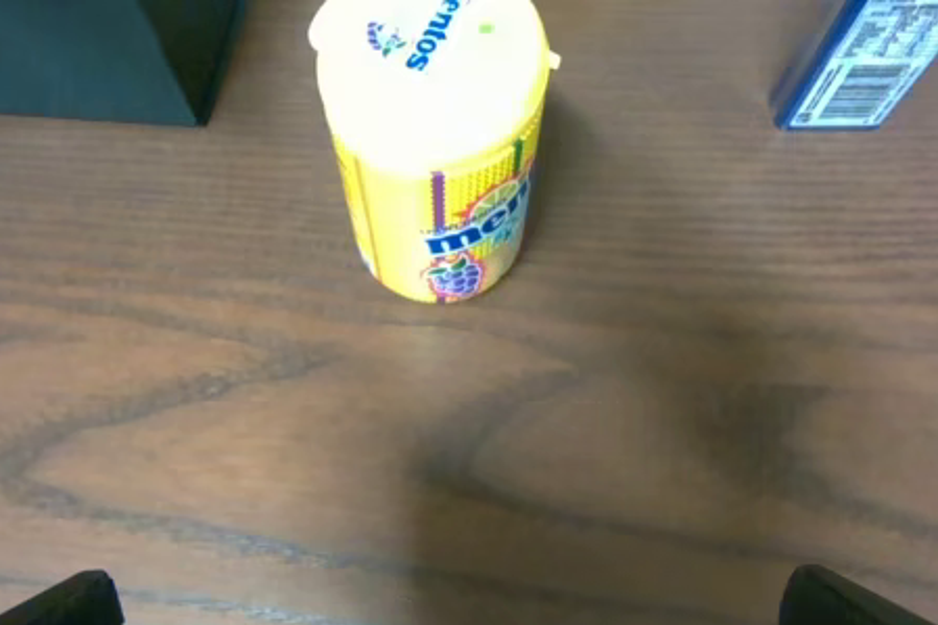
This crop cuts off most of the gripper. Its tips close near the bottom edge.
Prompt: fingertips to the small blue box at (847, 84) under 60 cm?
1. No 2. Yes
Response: 2.

